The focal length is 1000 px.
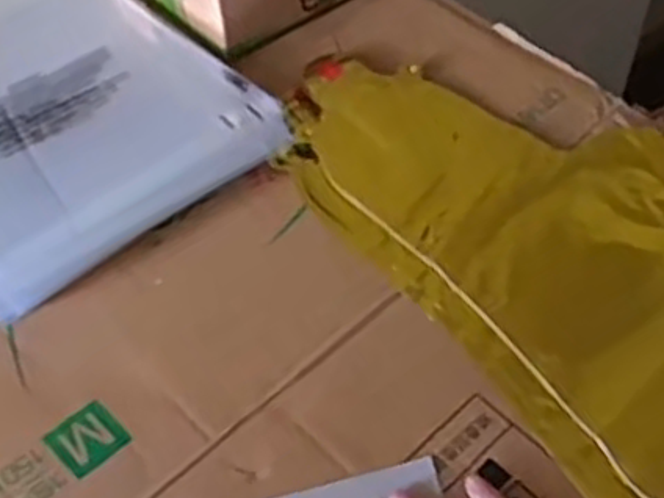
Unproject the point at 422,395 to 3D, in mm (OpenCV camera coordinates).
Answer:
(49, 80, 541)

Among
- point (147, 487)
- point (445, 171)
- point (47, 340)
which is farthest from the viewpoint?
point (445, 171)

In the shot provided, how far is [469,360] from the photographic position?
21.72 inches

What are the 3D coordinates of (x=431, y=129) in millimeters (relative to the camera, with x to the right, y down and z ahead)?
(65, -78, 649)

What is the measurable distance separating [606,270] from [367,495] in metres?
0.200

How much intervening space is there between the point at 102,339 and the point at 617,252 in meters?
0.304

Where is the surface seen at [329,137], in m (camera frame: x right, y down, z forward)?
(-0.001, -0.073, 0.656)

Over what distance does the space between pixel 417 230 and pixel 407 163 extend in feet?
0.173

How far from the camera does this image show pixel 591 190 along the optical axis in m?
0.613

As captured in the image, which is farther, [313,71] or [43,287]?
[313,71]

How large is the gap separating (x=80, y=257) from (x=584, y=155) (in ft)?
1.041

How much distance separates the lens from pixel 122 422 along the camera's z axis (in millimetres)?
536

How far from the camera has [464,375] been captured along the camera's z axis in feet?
1.792

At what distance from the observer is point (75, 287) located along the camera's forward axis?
0.588m

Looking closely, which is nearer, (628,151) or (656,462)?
(656,462)

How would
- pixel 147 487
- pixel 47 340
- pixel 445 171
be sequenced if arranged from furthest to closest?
pixel 445 171
pixel 47 340
pixel 147 487

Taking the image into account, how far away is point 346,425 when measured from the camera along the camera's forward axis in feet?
1.747

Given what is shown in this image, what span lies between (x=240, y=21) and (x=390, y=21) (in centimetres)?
11.5

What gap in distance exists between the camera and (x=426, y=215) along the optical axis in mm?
611

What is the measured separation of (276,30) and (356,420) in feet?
1.024

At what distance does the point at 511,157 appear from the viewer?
62.6 cm

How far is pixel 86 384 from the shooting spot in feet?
1.805

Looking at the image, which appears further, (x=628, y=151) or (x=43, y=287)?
(x=628, y=151)
